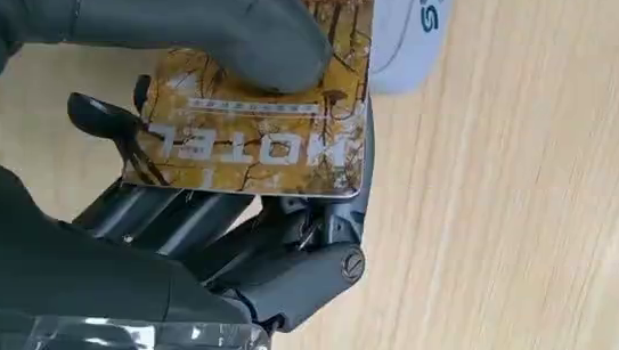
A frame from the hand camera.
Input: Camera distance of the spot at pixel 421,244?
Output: 8.8 in
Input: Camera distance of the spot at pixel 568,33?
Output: 8.6 in
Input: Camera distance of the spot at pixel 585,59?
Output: 8.9 in
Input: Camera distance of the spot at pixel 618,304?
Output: 11.2 in
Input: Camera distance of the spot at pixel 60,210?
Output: 6.9 in
